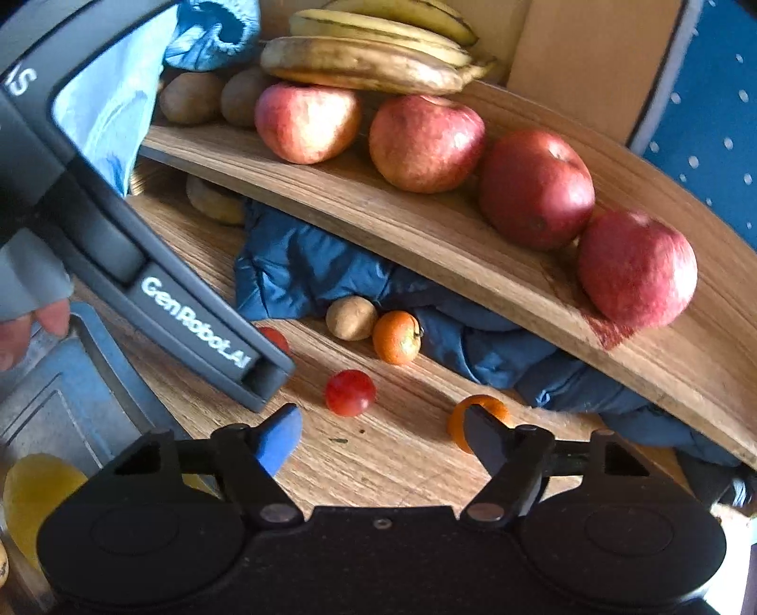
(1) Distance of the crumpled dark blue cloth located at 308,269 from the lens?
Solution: 20.2 centimeters
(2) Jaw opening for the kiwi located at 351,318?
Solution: 2.8 centimeters
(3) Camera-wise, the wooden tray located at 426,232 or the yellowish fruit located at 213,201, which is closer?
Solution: the wooden tray
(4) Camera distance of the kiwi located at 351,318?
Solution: 19.7 centimeters
